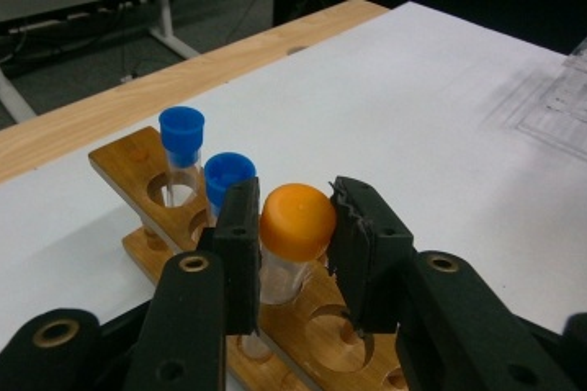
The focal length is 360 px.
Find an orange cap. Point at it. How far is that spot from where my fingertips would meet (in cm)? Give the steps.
Where the fingertips would meet: pixel (293, 220), depth: about 11.4 cm
Orange cap: pixel (298, 216), depth: about 8.9 cm
Forward = object depth - fingertip depth = 8.9 - 11.4 = -2.5 cm
Right of the fingertips: about -0.1 cm
Down from the fingertips: about -0.3 cm
Total distance = sqrt(forward^2 + right^2 + down^2) = sqrt((-2.5)^2 + (-0.1)^2 + (-0.3)^2) = 2.5 cm
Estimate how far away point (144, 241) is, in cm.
22.1
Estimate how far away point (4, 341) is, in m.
0.189
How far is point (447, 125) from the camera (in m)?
0.352
